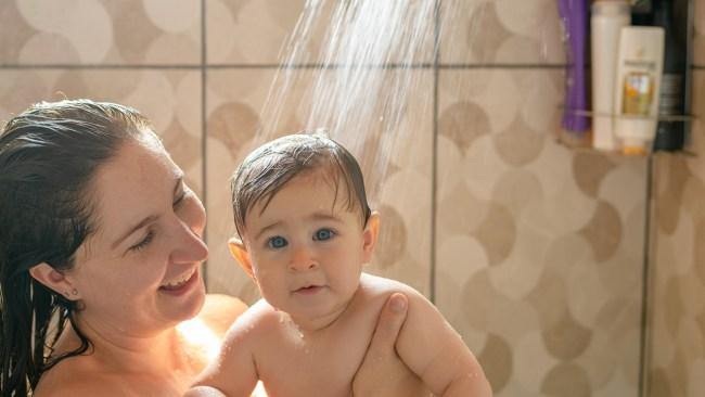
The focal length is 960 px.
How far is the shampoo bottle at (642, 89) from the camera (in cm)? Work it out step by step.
Opposite edges: (643, 26), (633, 153)
True size ≈ 20.9 cm
Size in the image = √((643 − 633)² + (153 − 26)²) = 127 px
Depth = focal length × true size ÷ size in the image = 960 × 20.9 ÷ 127 = 158.0 cm
